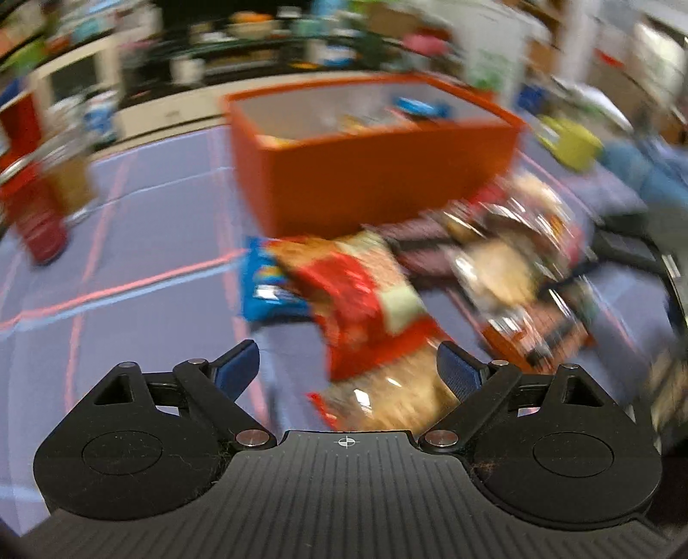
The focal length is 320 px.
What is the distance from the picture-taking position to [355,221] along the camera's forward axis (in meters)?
0.263

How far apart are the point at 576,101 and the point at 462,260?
2.532 meters

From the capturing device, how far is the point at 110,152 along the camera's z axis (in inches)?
45.53

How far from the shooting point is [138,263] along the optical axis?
0.246m

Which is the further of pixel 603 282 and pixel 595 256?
pixel 603 282

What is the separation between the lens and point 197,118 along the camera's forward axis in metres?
1.273

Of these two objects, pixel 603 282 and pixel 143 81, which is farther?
pixel 143 81

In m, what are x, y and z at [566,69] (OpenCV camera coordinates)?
(2.126, -1.962, 2.136)

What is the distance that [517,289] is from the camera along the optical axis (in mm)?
209

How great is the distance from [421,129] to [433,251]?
95 millimetres

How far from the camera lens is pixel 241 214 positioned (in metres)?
0.301

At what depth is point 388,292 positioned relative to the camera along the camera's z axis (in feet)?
0.627

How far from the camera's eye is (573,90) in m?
1.684

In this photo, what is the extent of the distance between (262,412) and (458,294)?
6.44 inches

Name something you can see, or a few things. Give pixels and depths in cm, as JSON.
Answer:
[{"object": "blue packet", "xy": [267, 284], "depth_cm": 20.4}, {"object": "red cracker packet", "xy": [366, 310], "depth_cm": 17.9}]

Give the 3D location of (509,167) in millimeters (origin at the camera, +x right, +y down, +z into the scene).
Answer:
(183, -117, 324)

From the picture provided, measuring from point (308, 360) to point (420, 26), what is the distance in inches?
78.06

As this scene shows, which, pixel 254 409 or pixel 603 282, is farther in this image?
pixel 603 282
